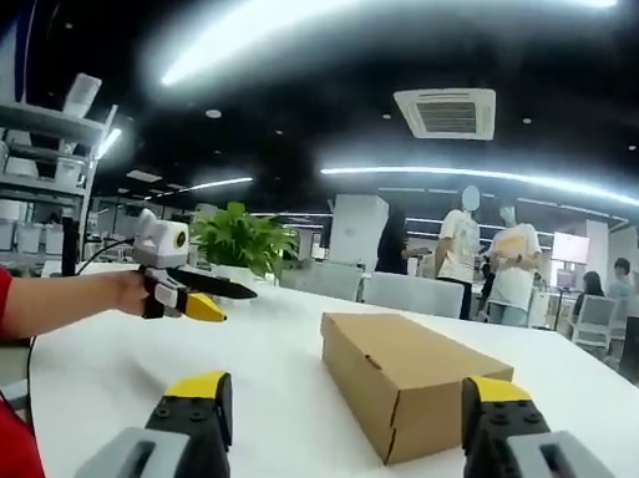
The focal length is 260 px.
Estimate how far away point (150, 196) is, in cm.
469.7
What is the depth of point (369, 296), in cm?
117.1
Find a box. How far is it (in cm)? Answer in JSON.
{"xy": [399, 372], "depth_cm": 21.9}
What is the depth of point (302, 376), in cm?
37.8
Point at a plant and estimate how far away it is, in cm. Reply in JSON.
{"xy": [233, 238], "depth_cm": 72.2}
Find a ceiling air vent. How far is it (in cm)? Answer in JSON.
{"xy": [435, 113], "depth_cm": 208.7}
